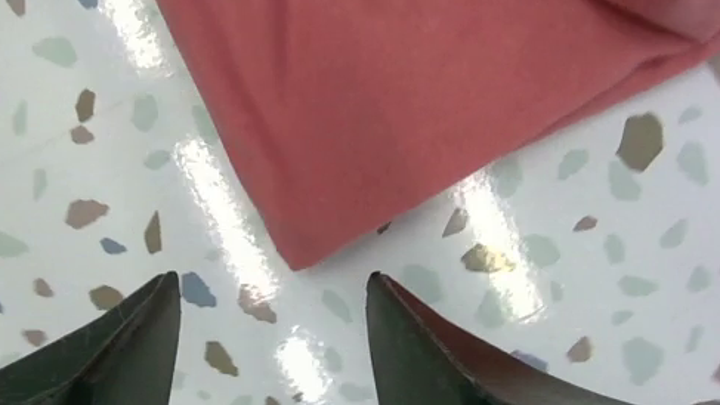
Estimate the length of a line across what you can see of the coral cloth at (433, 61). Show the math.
Real span ≈ 18.7 cm
Edge pixels: (187, 61), (700, 61)
Span in the image = 700 − 187 = 513 px
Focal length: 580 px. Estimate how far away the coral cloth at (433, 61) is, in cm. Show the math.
Distance from the camera = focal length × real span / span in the image = 580 × 18.7 / 513 = 21.1 cm
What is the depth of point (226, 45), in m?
0.227
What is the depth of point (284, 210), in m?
0.234
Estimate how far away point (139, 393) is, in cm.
10.6
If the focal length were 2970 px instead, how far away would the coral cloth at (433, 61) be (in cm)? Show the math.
Distance from the camera = focal length × real span / span in the image = 2970 × 18.7 / 513 = 108.3 cm
